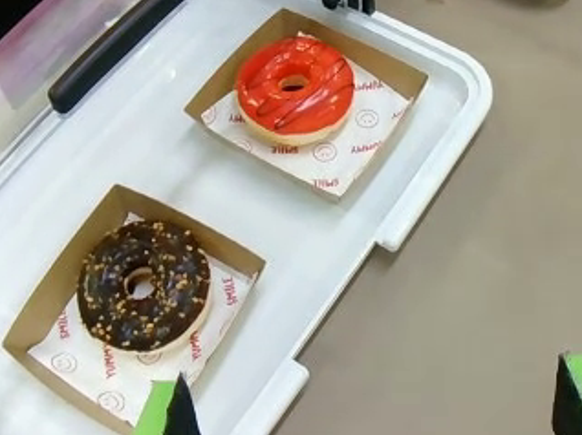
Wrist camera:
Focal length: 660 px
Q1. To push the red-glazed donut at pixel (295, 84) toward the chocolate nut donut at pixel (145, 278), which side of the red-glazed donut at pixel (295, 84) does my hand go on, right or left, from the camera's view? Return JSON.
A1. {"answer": "right"}

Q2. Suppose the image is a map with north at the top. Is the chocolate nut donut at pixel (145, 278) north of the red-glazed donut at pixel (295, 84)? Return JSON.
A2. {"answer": "no"}

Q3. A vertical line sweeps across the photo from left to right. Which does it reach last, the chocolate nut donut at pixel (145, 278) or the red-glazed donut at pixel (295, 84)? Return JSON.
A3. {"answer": "the red-glazed donut"}

